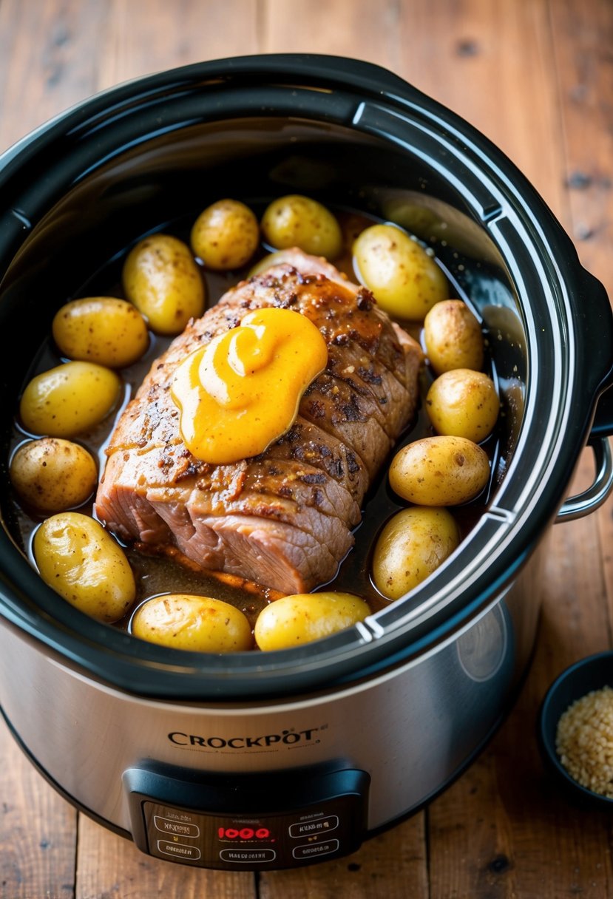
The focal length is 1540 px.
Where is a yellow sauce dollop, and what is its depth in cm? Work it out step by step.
Position in the image: (246, 384)
Edge pixels: (187, 446), (307, 319)
Apparent size = √((307 − 187)² + (446 − 319)²) = 175 px
Real size ≈ 9.2 cm
Depth = focal length × real size / apparent size = 1540 × 9.2 / 175 = 81.0 cm
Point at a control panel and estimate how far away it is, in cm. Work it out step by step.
Position in the image: (247, 816)
Edge pixels: (132, 816), (364, 816)
Apparent size = 364 − 132 = 232 px
Real size ≈ 11.8 cm
Depth = focal length × real size / apparent size = 1540 × 11.8 / 232 = 78.3 cm
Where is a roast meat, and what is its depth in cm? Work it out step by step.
Position in the image: (297, 471)
Edge pixels: (168, 546), (387, 317)
Apparent size = √((387 − 168)² + (546 − 317)²) = 317 px
Real size ≈ 17.0 cm
Depth = focal length × real size / apparent size = 1540 × 17.0 / 317 = 82.6 cm
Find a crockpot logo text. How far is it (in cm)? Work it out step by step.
Position in the image: (245, 740)
Edge pixels: (170, 740), (316, 738)
Apparent size = √((316 − 170)² + (740 − 738)²) = 146 px
Real size ≈ 7.0 cm
Depth = focal length × real size / apparent size = 1540 × 7.0 / 146 = 73.8 cm
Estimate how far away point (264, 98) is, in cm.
87.6
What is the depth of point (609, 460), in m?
0.811
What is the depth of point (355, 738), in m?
0.765
